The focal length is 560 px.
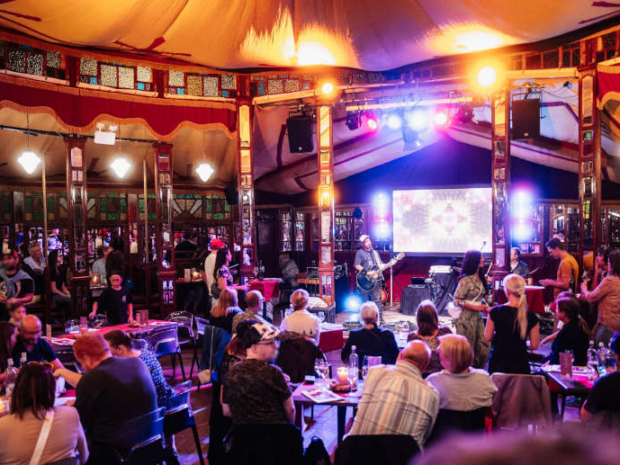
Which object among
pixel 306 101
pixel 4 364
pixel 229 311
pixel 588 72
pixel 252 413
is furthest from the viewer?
pixel 306 101

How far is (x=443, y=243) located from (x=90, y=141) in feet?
26.5

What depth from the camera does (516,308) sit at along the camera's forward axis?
15.8 feet

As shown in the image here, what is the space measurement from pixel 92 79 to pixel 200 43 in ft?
6.14

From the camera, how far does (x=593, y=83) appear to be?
7965mm

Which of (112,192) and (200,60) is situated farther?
(112,192)

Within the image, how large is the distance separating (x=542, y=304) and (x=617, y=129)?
2.97m

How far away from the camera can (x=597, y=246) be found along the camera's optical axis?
805 cm

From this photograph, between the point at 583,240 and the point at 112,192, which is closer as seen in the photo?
the point at 583,240

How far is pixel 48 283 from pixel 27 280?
3010 millimetres

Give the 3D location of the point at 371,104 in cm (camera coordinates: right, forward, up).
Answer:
(105, 976, 221)

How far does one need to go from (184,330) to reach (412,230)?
6.57 metres

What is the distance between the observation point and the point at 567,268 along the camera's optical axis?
7.60 meters

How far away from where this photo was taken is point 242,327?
3.54 metres

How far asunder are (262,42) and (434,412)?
271 inches

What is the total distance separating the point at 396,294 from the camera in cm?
1385

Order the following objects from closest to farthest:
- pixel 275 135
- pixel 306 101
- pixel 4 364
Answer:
1. pixel 4 364
2. pixel 306 101
3. pixel 275 135

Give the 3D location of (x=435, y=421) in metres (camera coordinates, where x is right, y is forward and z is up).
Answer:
(0.76, 3.40, -1.13)

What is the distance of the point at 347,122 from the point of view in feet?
33.6

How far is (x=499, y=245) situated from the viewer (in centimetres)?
888

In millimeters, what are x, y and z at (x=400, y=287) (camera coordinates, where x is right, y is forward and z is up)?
(2220, 13848, -1342)

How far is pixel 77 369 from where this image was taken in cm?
542

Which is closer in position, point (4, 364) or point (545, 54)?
point (4, 364)
